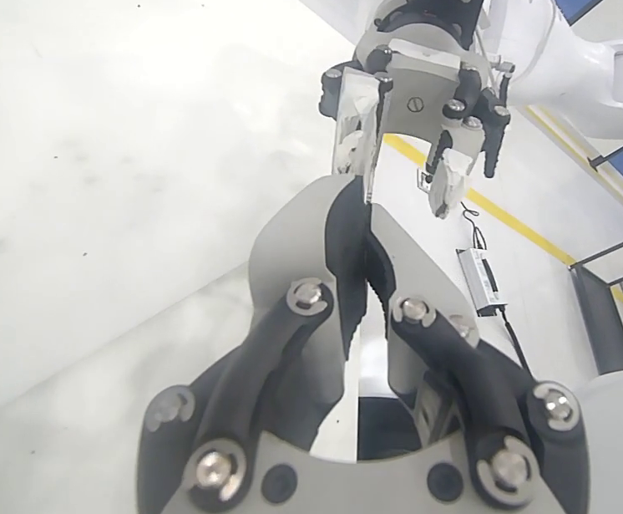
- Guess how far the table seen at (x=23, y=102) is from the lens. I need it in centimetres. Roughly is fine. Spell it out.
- twenty-eight centimetres
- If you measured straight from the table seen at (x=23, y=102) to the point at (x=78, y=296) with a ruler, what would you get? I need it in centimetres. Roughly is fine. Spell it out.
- fourteen centimetres
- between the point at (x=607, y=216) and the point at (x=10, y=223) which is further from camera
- the point at (x=607, y=216)
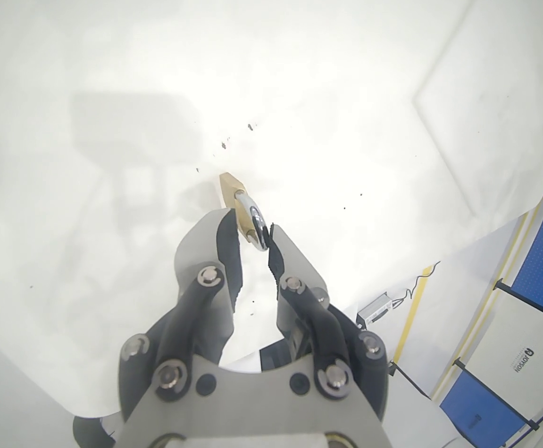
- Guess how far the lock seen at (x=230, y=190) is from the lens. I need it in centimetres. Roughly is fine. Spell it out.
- fifteen centimetres
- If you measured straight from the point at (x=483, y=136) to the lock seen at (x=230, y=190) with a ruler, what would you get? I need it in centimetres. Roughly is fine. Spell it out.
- thirty-five centimetres
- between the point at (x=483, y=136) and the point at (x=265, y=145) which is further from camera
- the point at (x=483, y=136)
